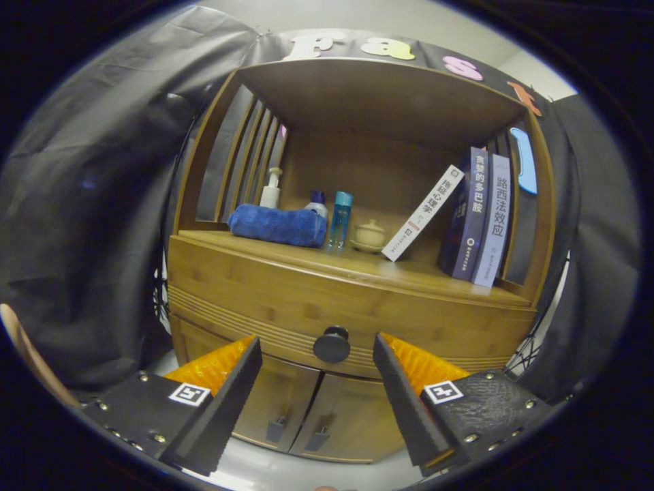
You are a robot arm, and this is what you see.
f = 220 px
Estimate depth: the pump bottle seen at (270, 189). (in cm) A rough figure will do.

It's about 52cm away.

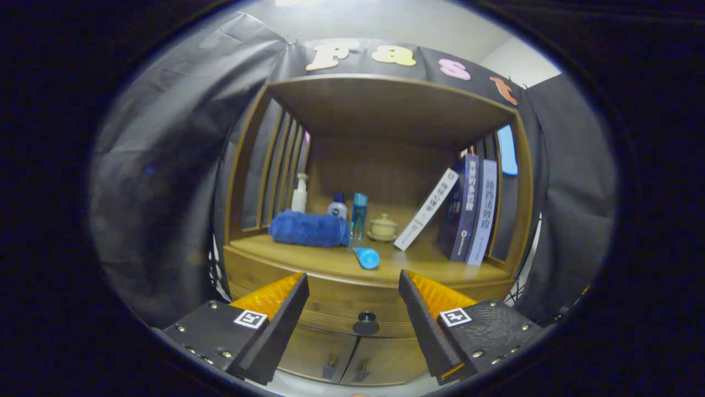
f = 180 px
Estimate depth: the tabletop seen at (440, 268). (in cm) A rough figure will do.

It's about 29cm away.

